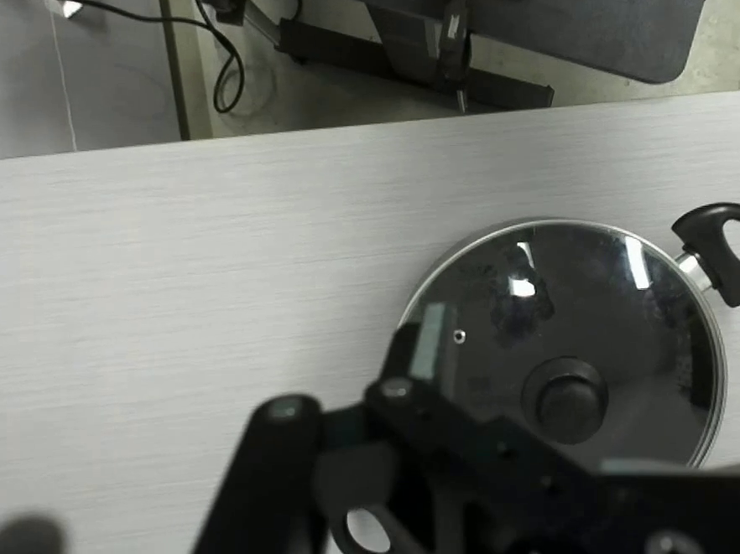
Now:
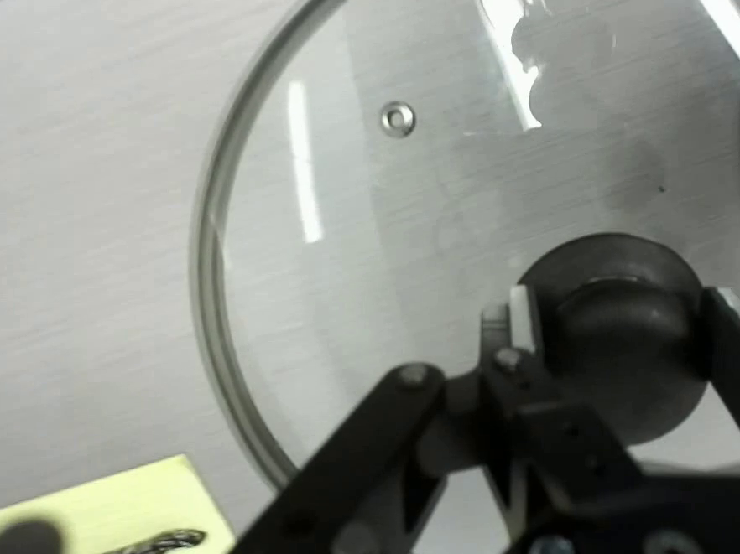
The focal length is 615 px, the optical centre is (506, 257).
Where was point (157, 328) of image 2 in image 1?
out of view
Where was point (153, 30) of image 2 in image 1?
[10, 207]
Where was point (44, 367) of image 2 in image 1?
out of view
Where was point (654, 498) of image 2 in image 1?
on the gripper
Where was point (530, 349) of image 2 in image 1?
on the gripper
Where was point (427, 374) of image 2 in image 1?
on the gripper
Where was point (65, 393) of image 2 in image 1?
out of view
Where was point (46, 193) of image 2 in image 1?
out of view
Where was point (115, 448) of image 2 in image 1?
out of view
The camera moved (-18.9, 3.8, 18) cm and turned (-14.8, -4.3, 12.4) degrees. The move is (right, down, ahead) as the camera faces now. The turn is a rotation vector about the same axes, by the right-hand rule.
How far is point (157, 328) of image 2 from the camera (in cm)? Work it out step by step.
Same point in image 1: out of view, so can't triangulate
Depth by eye: about 41.4 cm
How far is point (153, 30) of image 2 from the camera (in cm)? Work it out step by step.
Same point in image 1: (10, 207)
Lens distortion: small
Without the rotation = (10, 207) rotated by (14.8, 4.3, -12.4) degrees = (52, 152)
Disparity in y = 152 - 30 = 122 px
Pixels from centre = 152 - 257 = -105 px
Depth = (focal length * move down - pixels from centre * move ahead) / disparity = (615 * 3.8 - (-105) * 18) / 122 = (2337 - (-1890)) / 122 = 4227 / 122 = 34.6 cm
